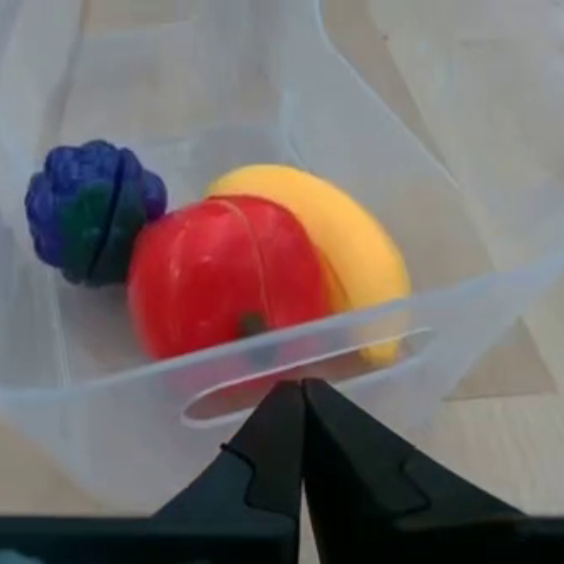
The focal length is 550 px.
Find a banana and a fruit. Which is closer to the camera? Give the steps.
Banana: pixel (364, 270), depth: about 16.7 cm
Fruit: pixel (226, 270), depth: about 14.6 cm
Comparison: 14.6 < 16.7
Closer to the camera: fruit
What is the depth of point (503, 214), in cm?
23.9
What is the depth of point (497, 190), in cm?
24.9
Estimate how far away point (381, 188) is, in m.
0.248
